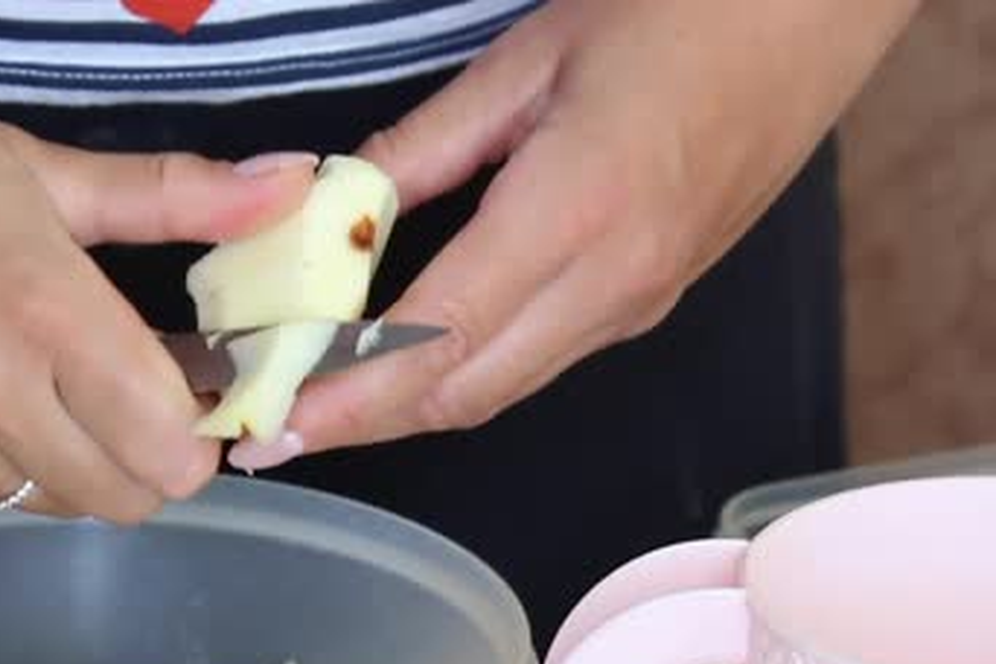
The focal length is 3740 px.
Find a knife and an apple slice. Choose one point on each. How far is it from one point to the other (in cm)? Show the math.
Knife: at (339, 353), depth ≈ 84.0 cm
Apple slice: at (292, 292), depth ≈ 82.9 cm
Offset in the image plane ≈ 1.7 cm
Depth offset = 84.0 − 82.9 = 1.1 cm
Straight-line distance = √(offset in the image plane² + depth offset²) = √(1.7² + 1.1²) = 2.0 cm
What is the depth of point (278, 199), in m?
0.835
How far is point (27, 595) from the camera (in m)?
0.935
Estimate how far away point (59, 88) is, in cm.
95.0
